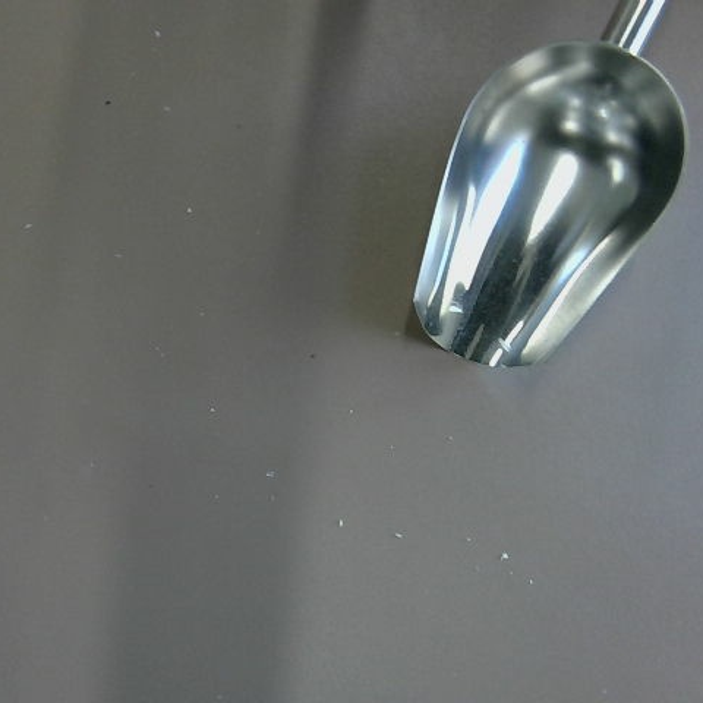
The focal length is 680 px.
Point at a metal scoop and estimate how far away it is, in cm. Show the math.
Position in the image: (548, 207)
Edges: (456, 140), (661, 214)
Apparent size = √((661 - 456)² + (214 - 140)²) = 218 px
True size ≈ 9.7 cm
Distance from the camera = focal length × true size / apparent size = 680 × 9.7 / 218 = 30.3 cm
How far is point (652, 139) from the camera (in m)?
0.297
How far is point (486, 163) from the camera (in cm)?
31.3
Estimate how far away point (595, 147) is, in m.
0.309
